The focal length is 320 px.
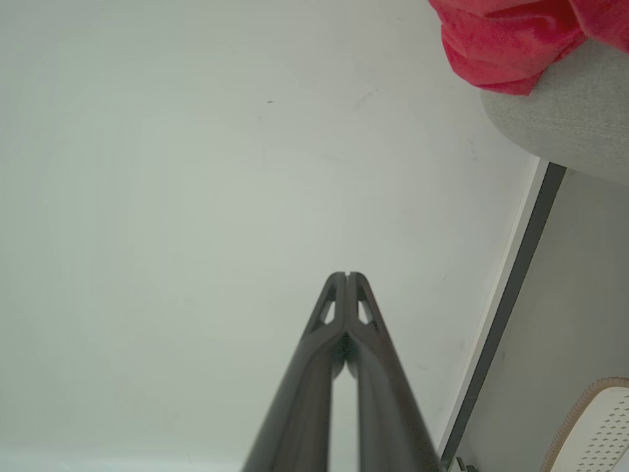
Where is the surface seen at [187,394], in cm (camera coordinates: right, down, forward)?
(-34.3, 42.6, 86.4)

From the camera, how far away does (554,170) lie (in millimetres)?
591

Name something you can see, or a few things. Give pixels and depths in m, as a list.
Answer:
- jersey (521, 40): 0.184 m

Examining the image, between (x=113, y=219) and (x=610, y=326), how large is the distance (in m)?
0.944

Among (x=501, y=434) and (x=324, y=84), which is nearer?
(x=324, y=84)

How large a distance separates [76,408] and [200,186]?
75.9cm

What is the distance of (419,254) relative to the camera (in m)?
0.686

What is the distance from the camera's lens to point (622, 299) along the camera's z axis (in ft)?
1.495

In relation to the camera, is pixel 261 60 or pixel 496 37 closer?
pixel 496 37

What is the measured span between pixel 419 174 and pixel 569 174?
0.307 m

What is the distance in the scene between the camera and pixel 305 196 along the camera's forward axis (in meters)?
0.649

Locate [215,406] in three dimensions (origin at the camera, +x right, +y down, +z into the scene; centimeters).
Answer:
(-27.7, 47.4, 88.1)

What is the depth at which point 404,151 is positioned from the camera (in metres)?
0.608

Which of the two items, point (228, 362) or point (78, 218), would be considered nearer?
point (78, 218)

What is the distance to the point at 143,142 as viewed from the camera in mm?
625

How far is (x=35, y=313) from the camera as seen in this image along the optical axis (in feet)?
2.535

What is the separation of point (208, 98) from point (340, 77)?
231mm

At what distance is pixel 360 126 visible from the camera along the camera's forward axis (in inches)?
23.47
